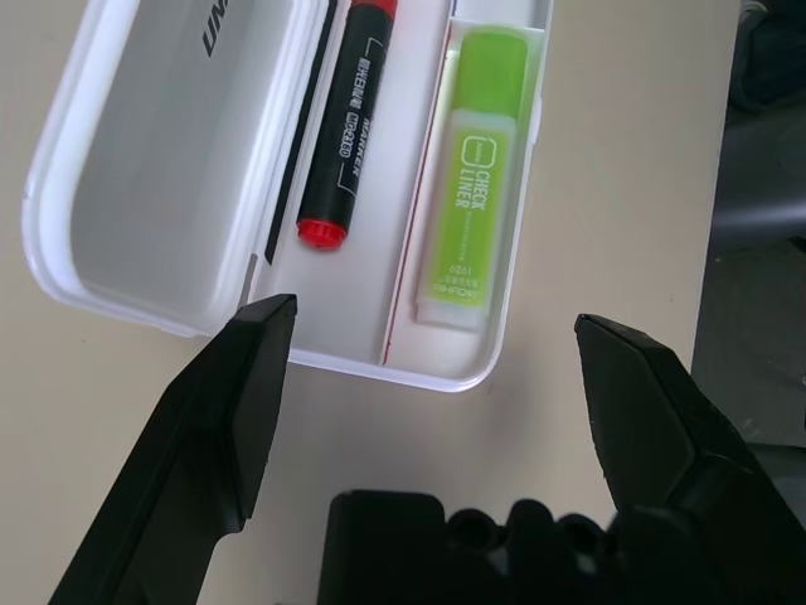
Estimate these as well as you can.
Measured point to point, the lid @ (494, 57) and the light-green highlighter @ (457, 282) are 8.7 centimeters apart.
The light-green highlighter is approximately 2.4 centimeters in width.
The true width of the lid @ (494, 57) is 2.4 centimeters.
